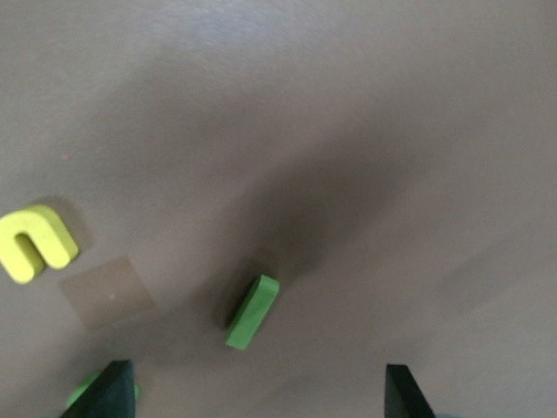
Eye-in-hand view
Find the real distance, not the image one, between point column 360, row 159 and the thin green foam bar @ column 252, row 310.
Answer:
6.9 cm.
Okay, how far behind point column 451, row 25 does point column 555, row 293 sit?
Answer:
3.1 cm.
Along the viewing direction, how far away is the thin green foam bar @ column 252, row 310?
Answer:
16.2 cm.
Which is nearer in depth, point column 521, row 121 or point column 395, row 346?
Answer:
Point column 521, row 121.
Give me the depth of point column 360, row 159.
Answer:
15.3 cm.
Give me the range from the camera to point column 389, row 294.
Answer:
17.0 cm.
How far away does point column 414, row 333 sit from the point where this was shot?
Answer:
17.5 cm.
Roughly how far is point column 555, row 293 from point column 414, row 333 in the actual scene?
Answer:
6.0 cm.
